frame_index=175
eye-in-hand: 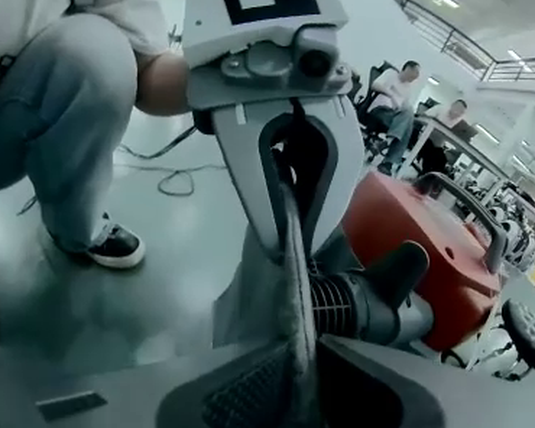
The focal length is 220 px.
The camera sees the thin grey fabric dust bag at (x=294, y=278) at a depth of 11.2 cm.
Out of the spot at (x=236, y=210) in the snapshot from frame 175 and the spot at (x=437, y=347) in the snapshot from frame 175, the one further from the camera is the spot at (x=236, y=210) in the snapshot from frame 175.
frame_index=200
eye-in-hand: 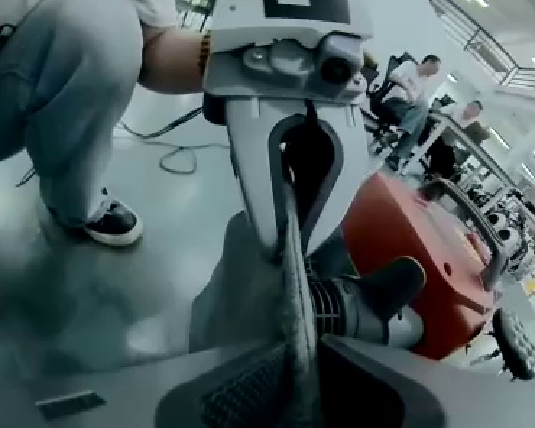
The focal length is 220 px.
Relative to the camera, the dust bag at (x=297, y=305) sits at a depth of 10.3 cm.
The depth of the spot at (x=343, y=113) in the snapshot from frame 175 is 13.3 cm.
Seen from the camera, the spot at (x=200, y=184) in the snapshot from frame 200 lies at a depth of 72.7 cm.
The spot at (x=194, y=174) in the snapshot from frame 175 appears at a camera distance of 87.0 cm.
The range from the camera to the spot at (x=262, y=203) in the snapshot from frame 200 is 12.1 cm.
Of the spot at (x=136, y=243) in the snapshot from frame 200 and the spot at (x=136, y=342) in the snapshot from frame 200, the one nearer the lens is the spot at (x=136, y=342) in the snapshot from frame 200.
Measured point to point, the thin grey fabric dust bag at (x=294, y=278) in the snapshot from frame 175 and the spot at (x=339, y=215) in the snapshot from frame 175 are 4.9 cm apart.
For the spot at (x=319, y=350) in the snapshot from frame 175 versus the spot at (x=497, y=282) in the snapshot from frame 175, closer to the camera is the spot at (x=319, y=350) in the snapshot from frame 175.
